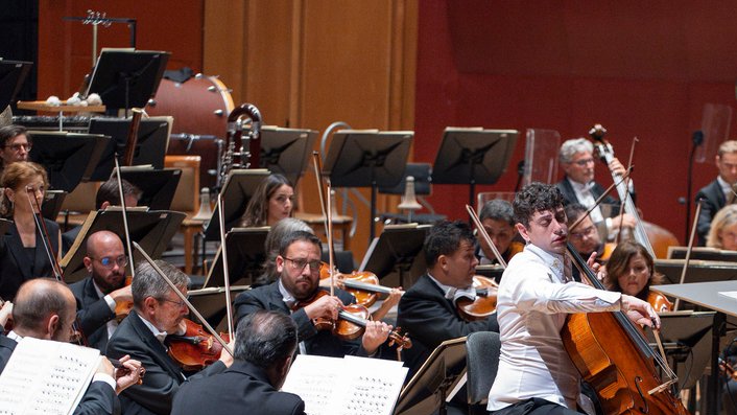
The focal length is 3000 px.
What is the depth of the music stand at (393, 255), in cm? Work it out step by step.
Edges: (364, 259), (424, 259)
Real size ≈ 26.2 cm
Size in the image = 424 − 364 = 60 px
Distance from the camera = focal length × real size / size in the image = 3000 × 26.2 / 60 = 1310.0 cm
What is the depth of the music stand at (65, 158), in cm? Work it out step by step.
Edges: (31, 142), (110, 142)
Real size ≈ 36.1 cm
Size in the image = 110 − 31 = 79 px
Distance from the camera = focal length × real size / size in the image = 3000 × 36.1 / 79 = 1370.9 cm
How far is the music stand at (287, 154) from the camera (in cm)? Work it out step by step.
Edges: (294, 128), (294, 184)
Real size ≈ 31.5 cm
Size in the image = 184 − 128 = 56 px
Distance from the camera = focal length × real size / size in the image = 3000 × 31.5 / 56 = 1687.5 cm
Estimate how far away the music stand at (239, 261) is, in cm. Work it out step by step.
Edges: (204, 285), (268, 228)
Real size ≈ 35.5 cm
Size in the image = √((268 − 204)² + (285 − 228)²) = 86 px
Distance from the camera = focal length × real size / size in the image = 3000 × 35.5 / 86 = 1238.4 cm
